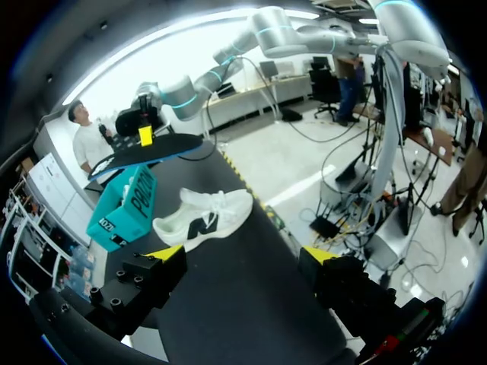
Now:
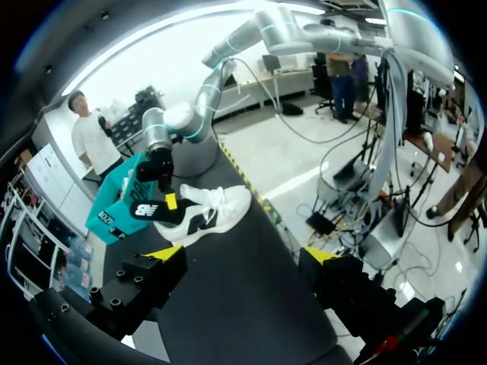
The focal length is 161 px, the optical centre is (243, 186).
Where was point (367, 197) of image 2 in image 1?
[370, 197]
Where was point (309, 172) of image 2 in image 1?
[311, 177]
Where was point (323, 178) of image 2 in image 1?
[325, 181]
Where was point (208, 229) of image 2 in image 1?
[208, 233]
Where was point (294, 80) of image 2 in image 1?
[292, 85]
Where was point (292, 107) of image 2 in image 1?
[291, 113]
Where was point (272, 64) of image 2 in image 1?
[269, 70]
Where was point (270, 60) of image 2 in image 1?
[267, 67]
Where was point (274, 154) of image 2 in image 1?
[275, 161]
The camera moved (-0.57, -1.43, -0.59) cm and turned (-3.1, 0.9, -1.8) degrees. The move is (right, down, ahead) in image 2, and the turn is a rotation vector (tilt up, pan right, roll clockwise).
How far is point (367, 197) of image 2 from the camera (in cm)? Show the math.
Match in image 1: (370, 197)
Lens distortion: too large to triangulate
Depth by eye ≈ 78.4 cm
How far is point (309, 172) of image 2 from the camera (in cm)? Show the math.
Match in image 1: (311, 177)
Lens distortion: small
With the camera's turn undone = (311, 177) rotated by (3.1, -0.9, 1.8) degrees = (309, 170)
Disparity in y = 170 − 172 = -2 px, too small to triangulate
Depth by eye ≈ 163.4 cm
